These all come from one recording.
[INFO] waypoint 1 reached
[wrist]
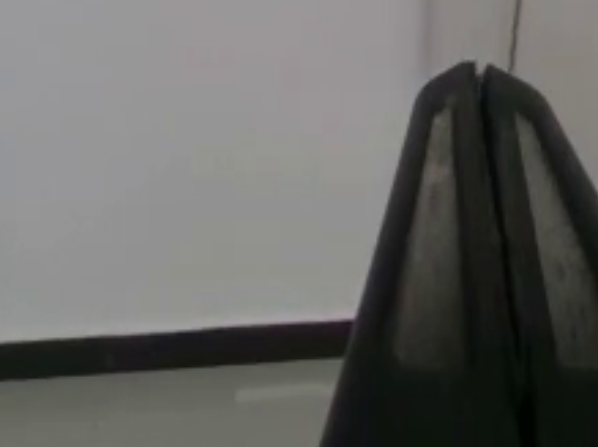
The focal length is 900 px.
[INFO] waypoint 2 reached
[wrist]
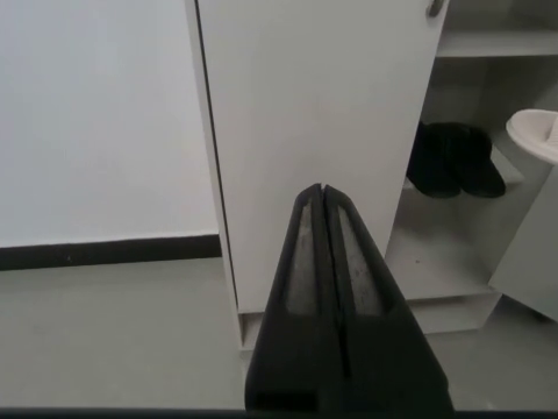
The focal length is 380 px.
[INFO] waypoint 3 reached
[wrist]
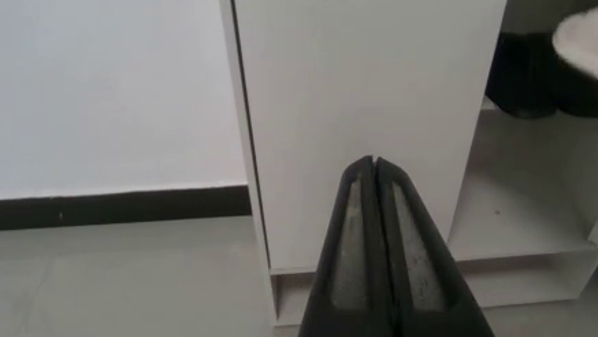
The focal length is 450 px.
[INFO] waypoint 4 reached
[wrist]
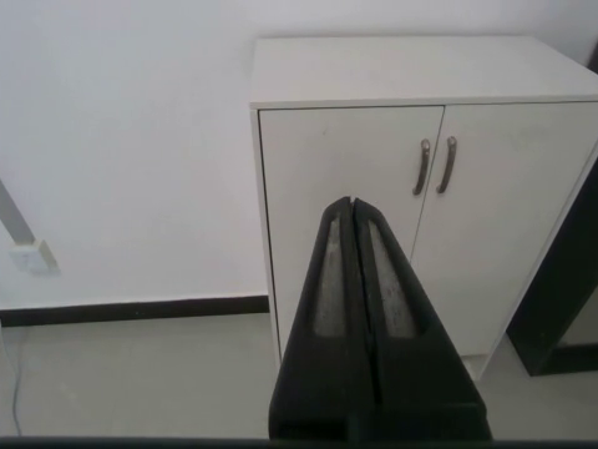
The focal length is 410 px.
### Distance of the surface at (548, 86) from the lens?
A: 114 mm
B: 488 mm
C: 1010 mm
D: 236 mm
B

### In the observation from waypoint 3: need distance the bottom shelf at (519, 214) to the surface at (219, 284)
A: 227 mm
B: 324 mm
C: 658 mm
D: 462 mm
D

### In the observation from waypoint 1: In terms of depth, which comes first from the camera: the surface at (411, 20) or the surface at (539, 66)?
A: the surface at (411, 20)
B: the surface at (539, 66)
B

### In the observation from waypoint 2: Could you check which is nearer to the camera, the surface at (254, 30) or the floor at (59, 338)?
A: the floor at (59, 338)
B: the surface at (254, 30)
B

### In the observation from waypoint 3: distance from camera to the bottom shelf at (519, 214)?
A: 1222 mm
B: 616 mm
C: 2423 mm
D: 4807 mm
B

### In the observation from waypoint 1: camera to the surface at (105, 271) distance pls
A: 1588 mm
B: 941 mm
B

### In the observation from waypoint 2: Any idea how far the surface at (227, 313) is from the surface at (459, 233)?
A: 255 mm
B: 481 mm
B

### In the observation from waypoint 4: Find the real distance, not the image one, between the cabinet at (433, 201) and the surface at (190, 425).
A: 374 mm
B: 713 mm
B

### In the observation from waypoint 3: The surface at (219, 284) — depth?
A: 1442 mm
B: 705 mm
B

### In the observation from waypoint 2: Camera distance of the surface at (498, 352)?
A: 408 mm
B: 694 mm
B

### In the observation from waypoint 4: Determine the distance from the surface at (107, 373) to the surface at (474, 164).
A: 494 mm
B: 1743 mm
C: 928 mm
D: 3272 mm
C

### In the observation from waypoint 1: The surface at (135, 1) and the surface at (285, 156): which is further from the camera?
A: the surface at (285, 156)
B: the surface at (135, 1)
A

